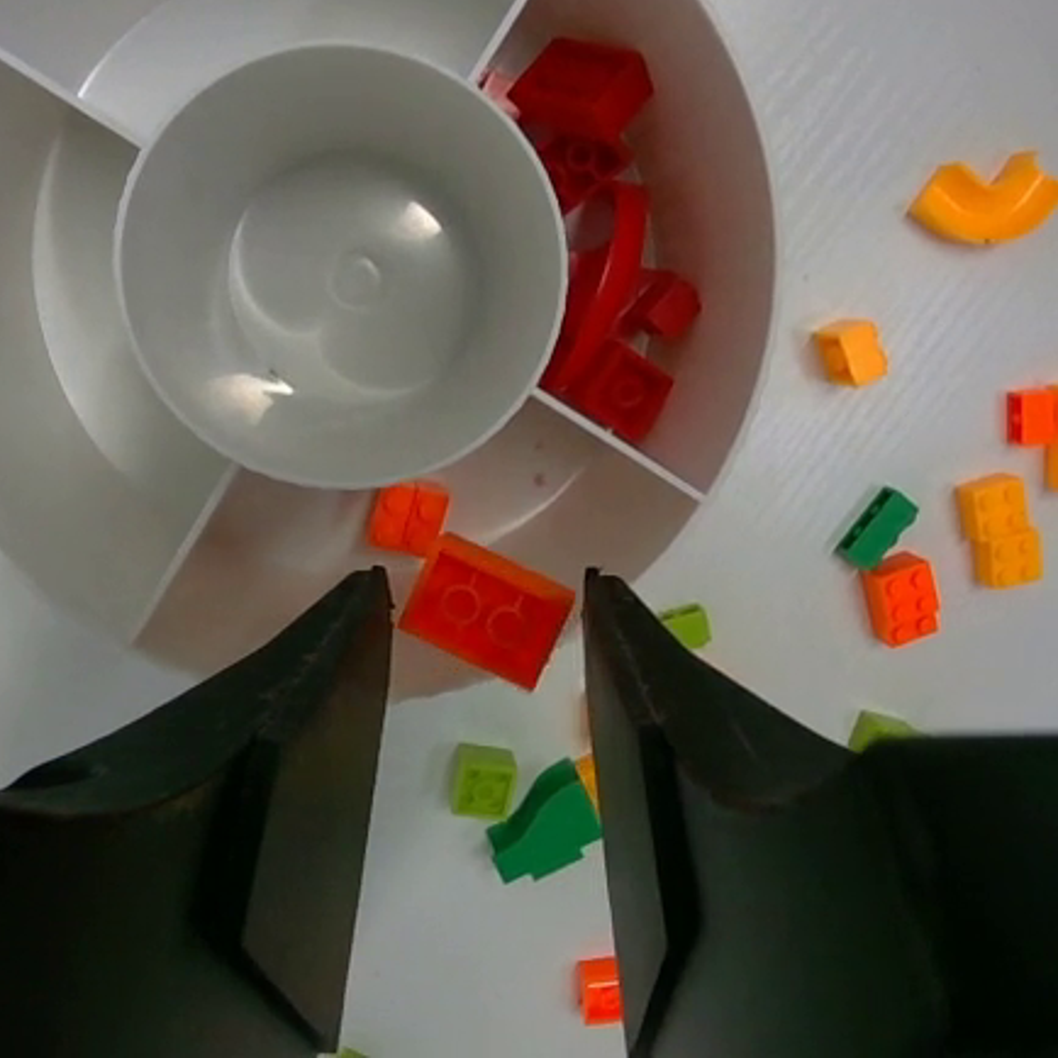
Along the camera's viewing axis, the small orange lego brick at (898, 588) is 27.3 cm out.
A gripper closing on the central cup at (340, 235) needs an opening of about 6.1 cm.
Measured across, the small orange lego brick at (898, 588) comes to 1.9 cm.
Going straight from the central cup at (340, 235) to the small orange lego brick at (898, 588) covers 18.1 cm.
